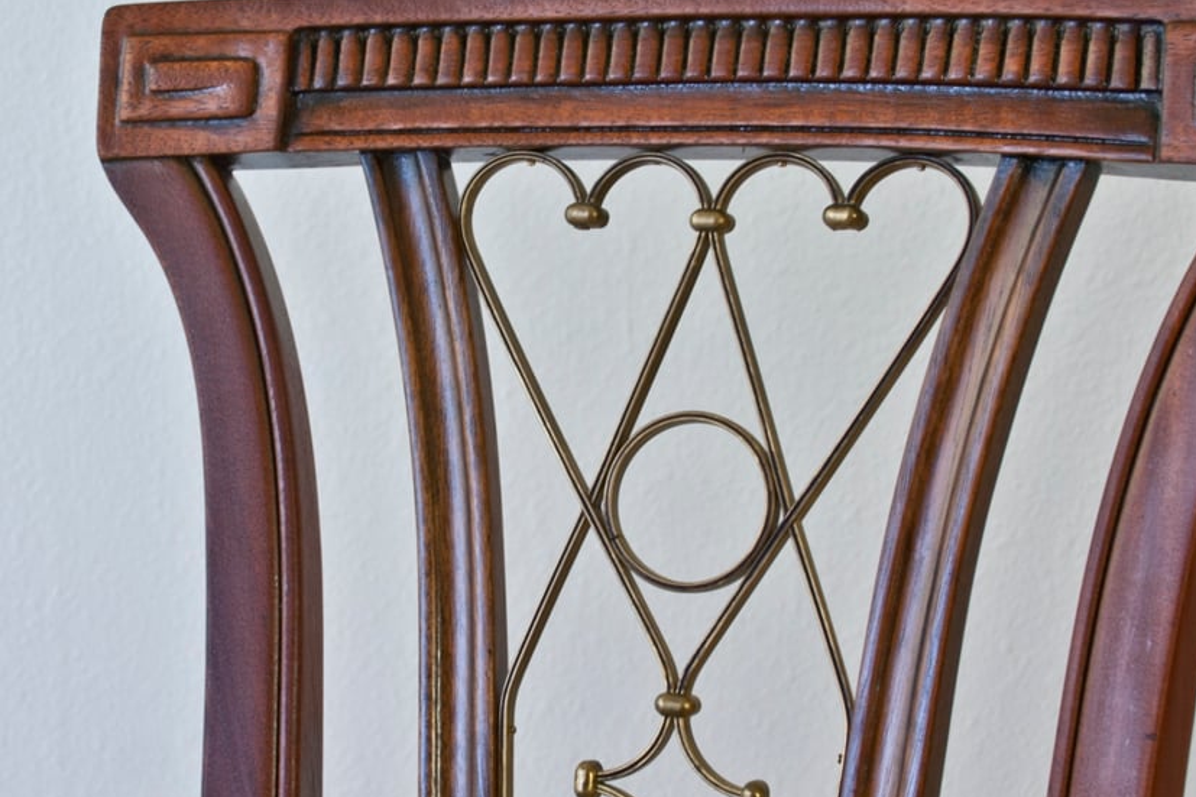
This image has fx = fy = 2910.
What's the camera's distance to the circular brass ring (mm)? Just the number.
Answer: 1023
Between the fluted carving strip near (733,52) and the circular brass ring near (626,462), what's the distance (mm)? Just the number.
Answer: 148
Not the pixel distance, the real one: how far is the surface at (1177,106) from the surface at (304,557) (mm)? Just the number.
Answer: 348
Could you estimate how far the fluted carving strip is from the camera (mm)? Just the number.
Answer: 992
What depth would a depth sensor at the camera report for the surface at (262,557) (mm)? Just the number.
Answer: 1039
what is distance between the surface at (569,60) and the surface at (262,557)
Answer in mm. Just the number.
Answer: 208
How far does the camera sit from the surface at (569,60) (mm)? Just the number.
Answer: 1009
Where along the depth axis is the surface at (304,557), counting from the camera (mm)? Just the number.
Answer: 1042
